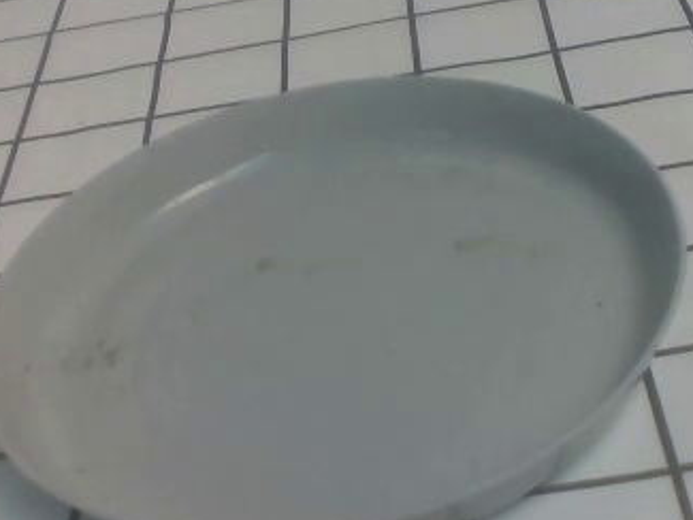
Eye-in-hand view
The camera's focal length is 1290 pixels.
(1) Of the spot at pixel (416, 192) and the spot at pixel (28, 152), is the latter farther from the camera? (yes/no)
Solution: Yes
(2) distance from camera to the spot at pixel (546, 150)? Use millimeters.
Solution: 393
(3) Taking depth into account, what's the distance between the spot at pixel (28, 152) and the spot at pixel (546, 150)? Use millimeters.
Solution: 188
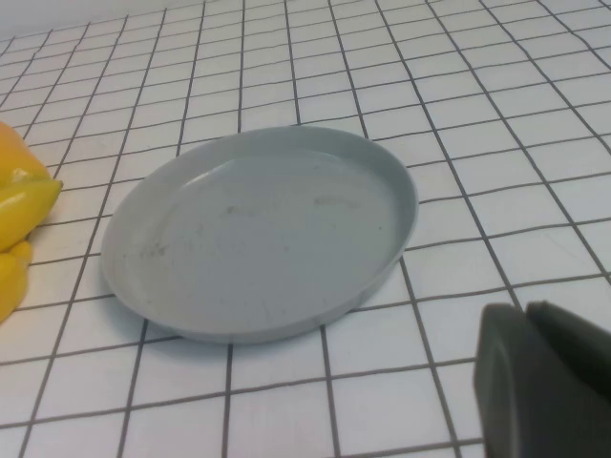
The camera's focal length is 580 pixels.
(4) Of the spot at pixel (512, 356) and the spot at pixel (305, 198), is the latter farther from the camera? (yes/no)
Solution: Yes
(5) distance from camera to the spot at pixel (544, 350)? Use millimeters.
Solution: 95
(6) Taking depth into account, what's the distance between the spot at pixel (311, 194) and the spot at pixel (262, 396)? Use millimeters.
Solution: 153
